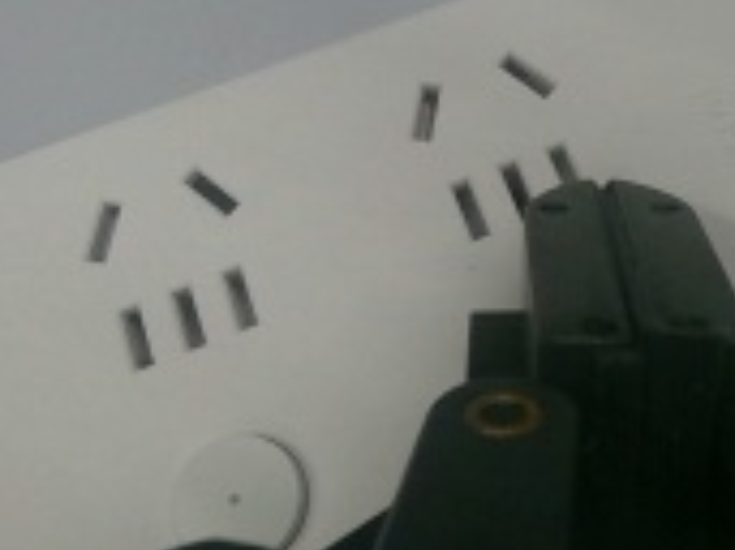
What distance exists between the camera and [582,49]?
123mm

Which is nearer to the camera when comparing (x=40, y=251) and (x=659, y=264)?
(x=659, y=264)

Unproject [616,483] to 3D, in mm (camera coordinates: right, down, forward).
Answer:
(21, 17, 76)

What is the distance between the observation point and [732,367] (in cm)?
7.3

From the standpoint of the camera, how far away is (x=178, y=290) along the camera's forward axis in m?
0.121

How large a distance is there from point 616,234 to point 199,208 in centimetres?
5.8

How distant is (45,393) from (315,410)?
1.29 inches

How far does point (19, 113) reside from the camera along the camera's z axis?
0.537 ft

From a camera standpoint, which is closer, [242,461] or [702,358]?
[702,358]

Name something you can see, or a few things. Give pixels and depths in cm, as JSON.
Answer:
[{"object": "power strip", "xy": [234, 272], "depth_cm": 12.2}]

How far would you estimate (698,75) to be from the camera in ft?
0.392

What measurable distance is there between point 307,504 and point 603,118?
6.1 centimetres

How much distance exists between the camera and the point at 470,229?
0.119 metres

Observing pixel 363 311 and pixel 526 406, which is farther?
pixel 363 311

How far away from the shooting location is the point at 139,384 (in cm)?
11.8

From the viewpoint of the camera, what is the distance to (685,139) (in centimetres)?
11.7

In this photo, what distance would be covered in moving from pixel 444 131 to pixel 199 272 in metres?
0.036

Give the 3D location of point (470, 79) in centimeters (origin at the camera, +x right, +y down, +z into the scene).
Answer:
(1.4, -2.6, 12.4)
